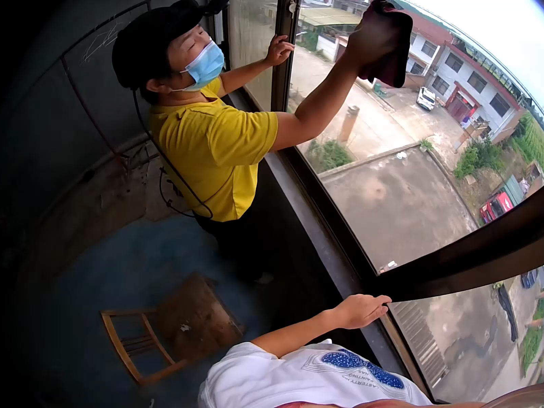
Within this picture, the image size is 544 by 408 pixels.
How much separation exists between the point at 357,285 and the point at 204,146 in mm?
698

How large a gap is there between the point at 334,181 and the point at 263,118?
5.952m

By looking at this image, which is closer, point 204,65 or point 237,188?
point 204,65

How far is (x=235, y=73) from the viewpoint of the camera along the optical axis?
0.672 m

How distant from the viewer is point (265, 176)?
1.125 metres

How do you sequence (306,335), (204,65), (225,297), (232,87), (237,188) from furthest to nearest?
1. (225,297)
2. (232,87)
3. (237,188)
4. (306,335)
5. (204,65)

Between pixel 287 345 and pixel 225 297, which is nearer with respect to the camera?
pixel 287 345

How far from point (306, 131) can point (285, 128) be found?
46 mm

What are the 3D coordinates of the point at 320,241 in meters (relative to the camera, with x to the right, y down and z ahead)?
(0.188, 0.149, 0.803)

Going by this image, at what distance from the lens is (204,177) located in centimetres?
50.1

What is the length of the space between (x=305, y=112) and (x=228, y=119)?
16.1cm

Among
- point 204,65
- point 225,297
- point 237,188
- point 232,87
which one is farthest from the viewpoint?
point 225,297

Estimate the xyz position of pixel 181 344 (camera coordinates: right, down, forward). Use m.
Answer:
(-0.485, 0.689, 0.813)

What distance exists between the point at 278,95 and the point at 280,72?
114 millimetres

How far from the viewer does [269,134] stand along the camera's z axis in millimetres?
420

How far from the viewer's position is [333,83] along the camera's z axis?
0.384 m

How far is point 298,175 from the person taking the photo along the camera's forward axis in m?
0.918

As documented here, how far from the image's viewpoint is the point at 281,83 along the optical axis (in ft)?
2.463

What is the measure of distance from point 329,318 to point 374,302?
0.352 feet

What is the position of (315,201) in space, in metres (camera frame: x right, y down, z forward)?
(0.181, -0.010, 0.865)

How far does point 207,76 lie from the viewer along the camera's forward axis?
0.359m

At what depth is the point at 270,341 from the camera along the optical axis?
36.7cm
